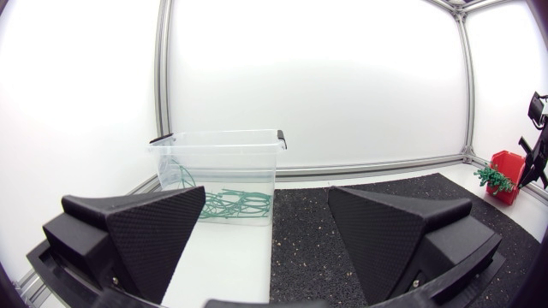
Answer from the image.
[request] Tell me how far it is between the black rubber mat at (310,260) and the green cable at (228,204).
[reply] Somewhere around 8 in.
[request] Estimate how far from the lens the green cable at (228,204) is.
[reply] Around 14 in.
